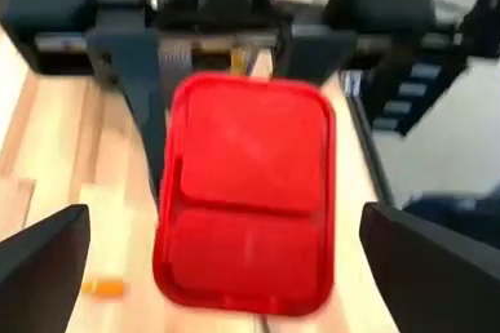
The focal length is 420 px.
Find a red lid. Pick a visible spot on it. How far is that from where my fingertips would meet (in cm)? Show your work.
Where the fingertips would meet: pixel (227, 220), depth ≈ 11.0 cm
Red lid: pixel (243, 253), depth ≈ 10.8 cm
Forward = object depth − fingertip depth = 10.8 − 11.0 = -0.2 cm
Right of the fingertips ≈ 0.4 cm
Down from the fingertips ≈ 0.8 cm
Distance = √(forward² + right² + down²) = √((-0.2)² + 0.4² + 0.8²) = 0.9 cm
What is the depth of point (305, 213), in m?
0.11
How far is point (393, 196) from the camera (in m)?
0.46
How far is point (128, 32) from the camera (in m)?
0.17
